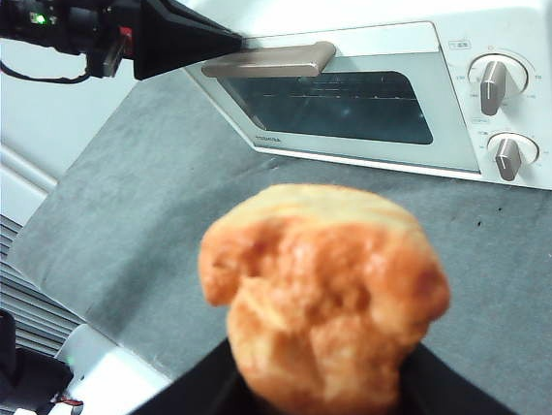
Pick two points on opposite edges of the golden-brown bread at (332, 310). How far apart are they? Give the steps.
Physical size ~ 4.4 cm
Endpoints: (201, 241), (411, 351)
Apparent size = sqrt((411 - 201)**2 + (351 - 241)**2) = 237 px
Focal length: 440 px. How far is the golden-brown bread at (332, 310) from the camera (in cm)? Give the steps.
Distance = focal length * physical size / apparent size = 440 * 4.4 / 237 = 8.2 cm
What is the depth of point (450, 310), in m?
0.371
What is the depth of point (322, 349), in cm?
7.5
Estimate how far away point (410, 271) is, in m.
0.074
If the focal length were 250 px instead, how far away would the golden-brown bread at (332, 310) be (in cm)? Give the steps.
Distance = focal length * physical size / apparent size = 250 * 4.4 / 237 = 4.6 cm
